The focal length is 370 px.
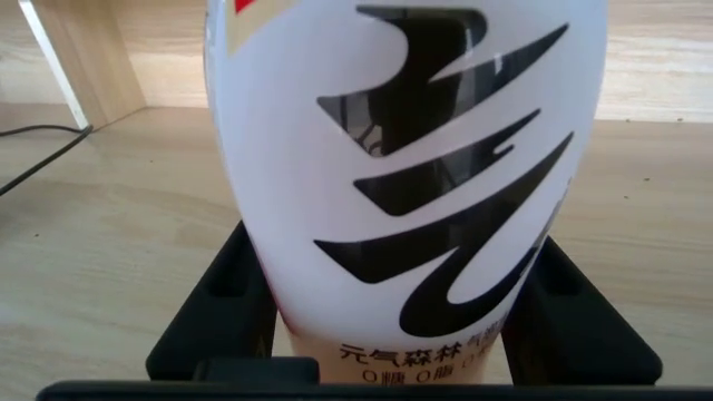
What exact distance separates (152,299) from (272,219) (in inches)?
7.41

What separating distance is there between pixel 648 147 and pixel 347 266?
38.1 centimetres

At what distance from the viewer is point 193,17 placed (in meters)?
0.439

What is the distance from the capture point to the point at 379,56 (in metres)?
0.048

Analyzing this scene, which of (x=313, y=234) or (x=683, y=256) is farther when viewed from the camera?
(x=683, y=256)

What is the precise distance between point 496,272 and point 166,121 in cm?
52.4

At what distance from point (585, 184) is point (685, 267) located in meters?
0.098

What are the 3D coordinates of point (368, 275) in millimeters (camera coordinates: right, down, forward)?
(2, 14, 66)

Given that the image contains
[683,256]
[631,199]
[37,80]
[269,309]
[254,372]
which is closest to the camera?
[254,372]

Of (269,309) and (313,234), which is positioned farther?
(269,309)

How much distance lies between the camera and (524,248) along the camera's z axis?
0.070m

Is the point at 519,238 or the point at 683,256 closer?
the point at 519,238

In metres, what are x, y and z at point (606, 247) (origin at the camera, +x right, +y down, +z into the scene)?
(0.157, 0.030, 0.229)

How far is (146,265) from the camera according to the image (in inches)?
9.44

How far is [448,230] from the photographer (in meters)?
0.062

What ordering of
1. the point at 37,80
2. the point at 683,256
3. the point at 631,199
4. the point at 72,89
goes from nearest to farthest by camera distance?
1. the point at 683,256
2. the point at 631,199
3. the point at 72,89
4. the point at 37,80

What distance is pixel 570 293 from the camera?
82 mm

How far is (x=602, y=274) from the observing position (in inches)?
8.27

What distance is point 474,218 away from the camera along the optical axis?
6.1cm

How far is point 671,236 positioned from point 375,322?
25.5 centimetres

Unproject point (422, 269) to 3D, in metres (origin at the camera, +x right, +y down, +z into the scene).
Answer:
(0.012, 0.012, 0.065)

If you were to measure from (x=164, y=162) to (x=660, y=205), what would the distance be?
44.1 cm

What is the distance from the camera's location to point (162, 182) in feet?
1.133
